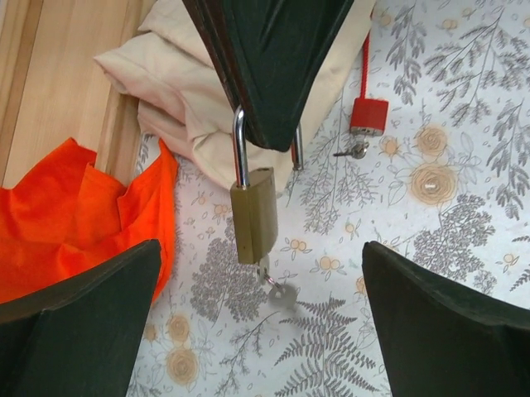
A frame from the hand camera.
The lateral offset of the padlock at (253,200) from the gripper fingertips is 0.1 inches left.
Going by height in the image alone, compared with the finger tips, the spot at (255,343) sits lower.
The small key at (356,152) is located 9.6 inches from the end effector's fingertips.
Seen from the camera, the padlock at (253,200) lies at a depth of 5.3 inches.
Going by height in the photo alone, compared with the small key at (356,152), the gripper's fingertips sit lower.
